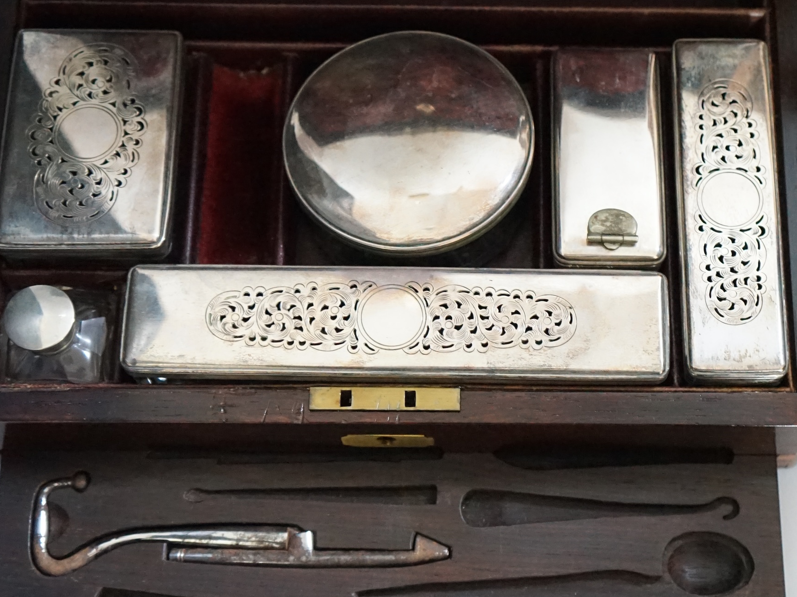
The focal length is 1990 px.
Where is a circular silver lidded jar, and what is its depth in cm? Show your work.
Position in the image: (408, 142)
Edge pixels: (284, 154), (531, 132)
Span in the image = sqrt((531 - 284)**2 + (154 - 132)**2) = 248 px
Physical span ~ 8.7 cm
Distance = focal length * physical span / span in the image = 1990 * 8.7 / 248 = 69.8 cm
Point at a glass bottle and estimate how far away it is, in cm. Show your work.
Position in the image: (53, 336)
Edge pixels: (0, 347), (107, 324)
Span in the image = sqrt((107 - 0)**2 + (347 - 324)**2) = 109 px
Physical span ~ 3.7 cm
Distance = focal length * physical span / span in the image = 1990 * 3.7 / 109 = 67.6 cm
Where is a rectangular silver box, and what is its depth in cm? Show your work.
Position in the image: (395, 323)
Edge pixels: (125, 318), (665, 328)
Span in the image = sqrt((665 - 125)**2 + (328 - 318)**2) = 540 px
Physical span ~ 18.1 cm
Distance = focal length * physical span / span in the image = 1990 * 18.1 / 540 = 66.7 cm
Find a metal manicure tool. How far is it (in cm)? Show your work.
Position in the image: (219, 542)
Edge pixels: (33, 530), (444, 558)
Span in the image = sqrt((444 - 33)**2 + (558 - 530)**2) = 412 px
Physical span ~ 14.0 cm
Distance = focal length * physical span / span in the image = 1990 * 14.0 / 412 = 67.6 cm
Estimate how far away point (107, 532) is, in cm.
67.4
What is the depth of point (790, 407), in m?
0.656
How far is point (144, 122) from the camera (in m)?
0.696
